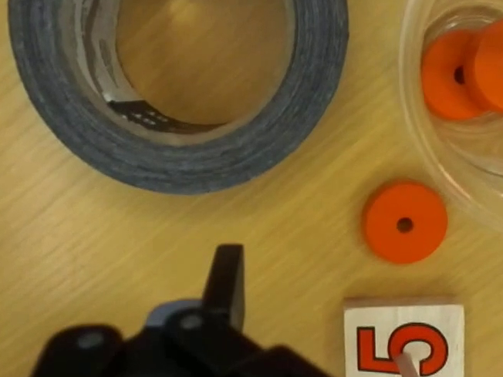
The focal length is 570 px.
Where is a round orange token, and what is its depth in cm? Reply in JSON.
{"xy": [451, 103], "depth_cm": 24.1}
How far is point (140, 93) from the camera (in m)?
0.250
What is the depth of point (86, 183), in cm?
25.9
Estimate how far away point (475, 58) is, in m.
0.219
